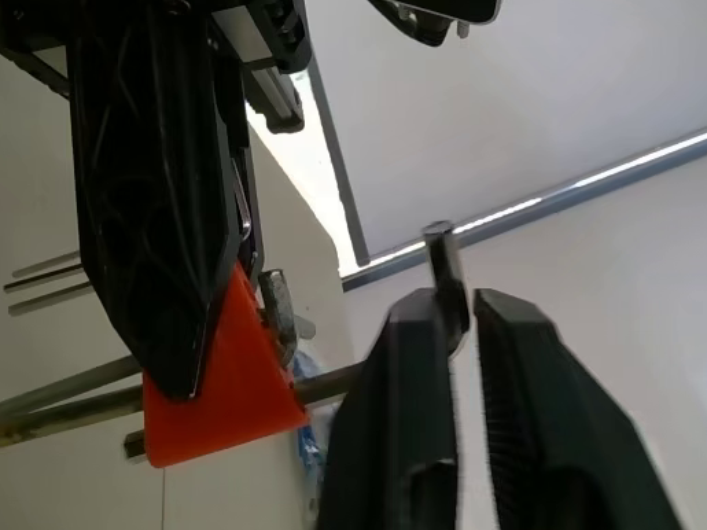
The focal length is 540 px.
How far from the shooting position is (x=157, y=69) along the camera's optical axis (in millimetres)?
95

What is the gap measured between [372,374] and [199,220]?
44mm

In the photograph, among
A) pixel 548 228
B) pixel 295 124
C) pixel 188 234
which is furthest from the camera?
pixel 548 228

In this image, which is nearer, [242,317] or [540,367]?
[540,367]

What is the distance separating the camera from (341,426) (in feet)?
0.219

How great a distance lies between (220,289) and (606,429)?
0.067 m

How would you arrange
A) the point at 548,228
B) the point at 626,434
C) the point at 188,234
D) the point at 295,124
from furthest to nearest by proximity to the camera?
the point at 548,228 → the point at 295,124 → the point at 188,234 → the point at 626,434

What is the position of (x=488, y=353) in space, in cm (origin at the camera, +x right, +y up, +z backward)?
(2.1, -1.4, -8.1)

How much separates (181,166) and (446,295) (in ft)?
0.167

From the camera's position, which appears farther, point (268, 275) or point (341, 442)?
point (268, 275)

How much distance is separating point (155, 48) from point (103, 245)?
0.035 m

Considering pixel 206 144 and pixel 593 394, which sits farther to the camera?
pixel 206 144

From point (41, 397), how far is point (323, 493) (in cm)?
8.3

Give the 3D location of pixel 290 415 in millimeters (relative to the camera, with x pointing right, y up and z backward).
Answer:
(-12, -28, -100)

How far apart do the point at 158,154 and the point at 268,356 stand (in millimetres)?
41

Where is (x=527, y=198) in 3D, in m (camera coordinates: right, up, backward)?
(0.331, 0.126, -1.011)

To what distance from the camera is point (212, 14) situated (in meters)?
0.111

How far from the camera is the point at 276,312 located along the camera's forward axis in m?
0.112

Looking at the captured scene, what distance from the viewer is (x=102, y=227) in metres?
0.094

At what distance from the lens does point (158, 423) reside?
100 millimetres

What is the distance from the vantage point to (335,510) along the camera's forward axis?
0.059 metres

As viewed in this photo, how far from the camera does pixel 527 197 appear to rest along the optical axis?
1.017 meters

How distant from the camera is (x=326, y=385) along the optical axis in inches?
4.11
